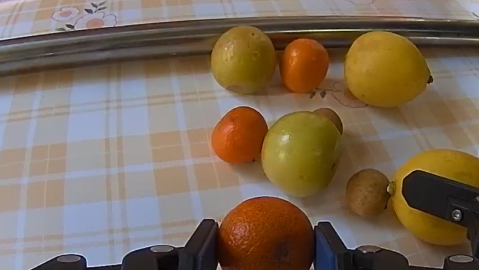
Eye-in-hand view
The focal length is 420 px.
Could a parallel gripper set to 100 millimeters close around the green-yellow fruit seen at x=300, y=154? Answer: yep
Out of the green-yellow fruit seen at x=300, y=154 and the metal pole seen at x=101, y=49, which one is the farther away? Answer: the metal pole
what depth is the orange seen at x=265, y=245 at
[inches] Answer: 5.0 inches
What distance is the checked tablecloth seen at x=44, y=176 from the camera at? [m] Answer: 0.260 meters
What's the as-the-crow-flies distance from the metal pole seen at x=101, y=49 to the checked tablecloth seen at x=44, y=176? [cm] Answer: 12.1 centimeters
